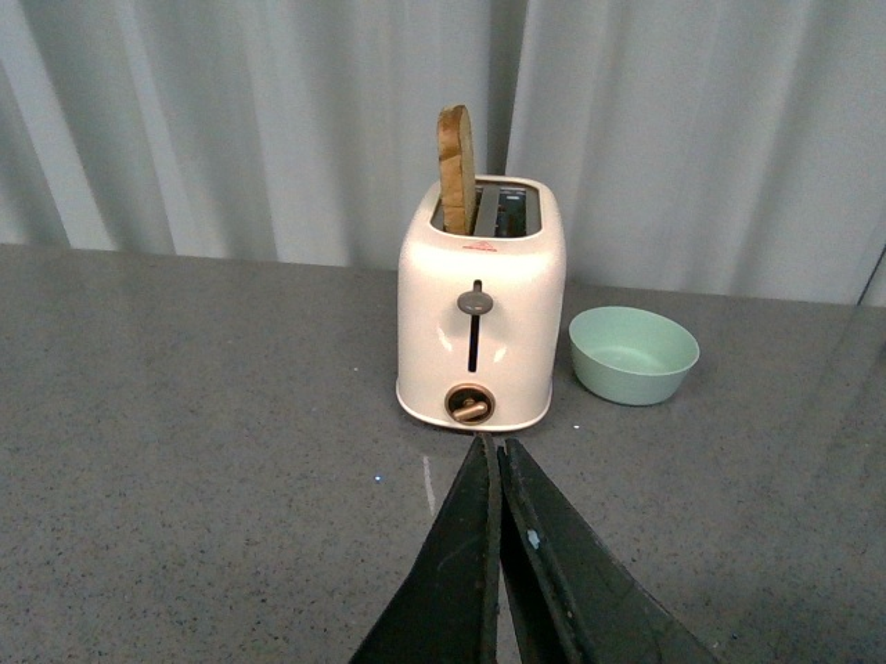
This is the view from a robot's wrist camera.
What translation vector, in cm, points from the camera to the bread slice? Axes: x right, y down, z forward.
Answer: (0.8, -16.2, 41.4)
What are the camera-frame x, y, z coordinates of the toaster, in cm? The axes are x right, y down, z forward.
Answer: (2.6, -3.1, 37.0)
